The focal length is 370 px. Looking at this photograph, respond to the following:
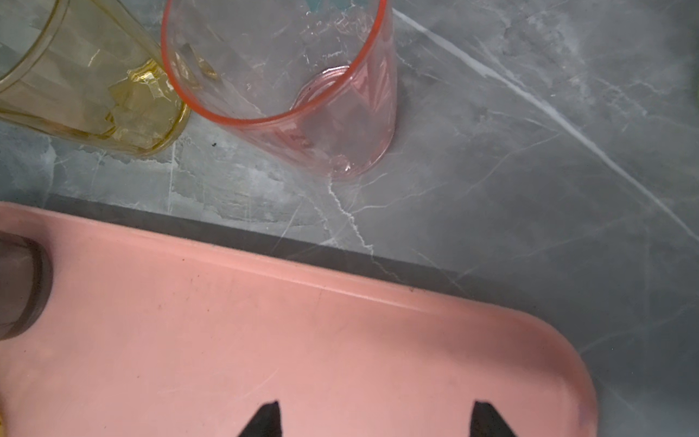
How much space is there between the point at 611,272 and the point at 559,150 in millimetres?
59

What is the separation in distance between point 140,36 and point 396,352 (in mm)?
199

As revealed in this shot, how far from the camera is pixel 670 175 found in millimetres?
161

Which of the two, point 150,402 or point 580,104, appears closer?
point 580,104

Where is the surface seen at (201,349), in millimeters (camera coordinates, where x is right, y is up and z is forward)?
(-79, -66, 204)

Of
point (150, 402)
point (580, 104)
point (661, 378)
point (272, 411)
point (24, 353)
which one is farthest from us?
point (24, 353)

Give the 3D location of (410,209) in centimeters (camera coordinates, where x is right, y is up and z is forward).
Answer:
(3.3, 0.4, 19.1)

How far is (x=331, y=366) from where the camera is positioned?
0.602ft

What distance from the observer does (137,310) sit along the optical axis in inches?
8.67

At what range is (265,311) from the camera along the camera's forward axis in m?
0.20

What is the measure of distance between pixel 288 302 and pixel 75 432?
0.14 metres

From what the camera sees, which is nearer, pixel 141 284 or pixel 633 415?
pixel 633 415

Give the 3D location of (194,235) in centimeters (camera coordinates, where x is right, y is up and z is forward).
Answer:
(-9.1, -0.9, 22.4)

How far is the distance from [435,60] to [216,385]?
204 mm

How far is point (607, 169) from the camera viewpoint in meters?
0.17

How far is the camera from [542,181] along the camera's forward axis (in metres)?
0.18

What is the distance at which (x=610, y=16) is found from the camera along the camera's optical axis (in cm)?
18.2

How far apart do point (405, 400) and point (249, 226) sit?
0.396 feet

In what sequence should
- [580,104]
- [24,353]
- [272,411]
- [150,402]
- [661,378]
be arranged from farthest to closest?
[24,353] > [150,402] > [580,104] > [661,378] > [272,411]

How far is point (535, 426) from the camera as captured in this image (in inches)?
6.07

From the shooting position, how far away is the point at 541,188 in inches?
6.91

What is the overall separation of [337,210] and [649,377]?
6.23 inches

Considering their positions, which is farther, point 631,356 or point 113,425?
point 113,425
